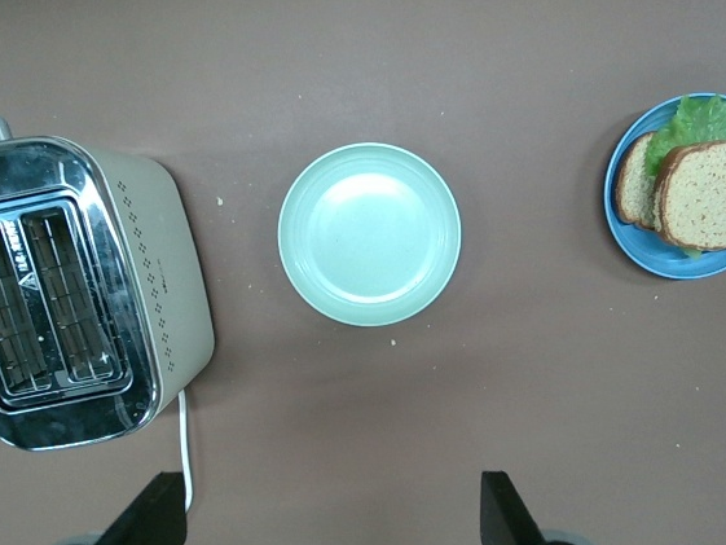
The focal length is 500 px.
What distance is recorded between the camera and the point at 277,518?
615mm

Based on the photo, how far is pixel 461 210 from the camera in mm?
566

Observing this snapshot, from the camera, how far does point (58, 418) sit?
0.40 m

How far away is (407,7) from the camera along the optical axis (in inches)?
21.17

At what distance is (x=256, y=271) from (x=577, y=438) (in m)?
0.44

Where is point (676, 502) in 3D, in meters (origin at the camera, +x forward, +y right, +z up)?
(0.616, 0.397, -0.292)

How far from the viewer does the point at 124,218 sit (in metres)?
0.41

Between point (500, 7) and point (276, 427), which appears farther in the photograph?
point (276, 427)

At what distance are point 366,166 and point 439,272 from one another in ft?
0.46

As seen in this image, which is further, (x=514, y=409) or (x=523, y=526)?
(x=514, y=409)

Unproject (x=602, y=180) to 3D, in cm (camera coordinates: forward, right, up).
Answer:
(56.2, 26.8, 10.3)

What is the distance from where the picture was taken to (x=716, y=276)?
1.891 feet

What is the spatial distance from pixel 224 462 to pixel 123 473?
0.13 metres

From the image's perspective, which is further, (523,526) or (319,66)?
(319,66)

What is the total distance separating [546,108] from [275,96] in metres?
0.30

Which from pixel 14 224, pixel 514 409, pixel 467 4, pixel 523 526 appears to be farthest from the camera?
pixel 514 409

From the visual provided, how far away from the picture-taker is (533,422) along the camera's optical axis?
1.968ft

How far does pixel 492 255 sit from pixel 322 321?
0.21m

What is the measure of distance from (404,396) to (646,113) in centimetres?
40.9

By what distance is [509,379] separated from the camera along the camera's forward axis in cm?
59.2

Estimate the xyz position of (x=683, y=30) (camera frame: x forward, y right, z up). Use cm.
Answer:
(54.2, 34.4, 25.9)

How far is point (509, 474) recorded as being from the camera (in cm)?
60.9

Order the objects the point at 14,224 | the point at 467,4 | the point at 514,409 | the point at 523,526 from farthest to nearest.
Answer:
the point at 514,409
the point at 467,4
the point at 14,224
the point at 523,526
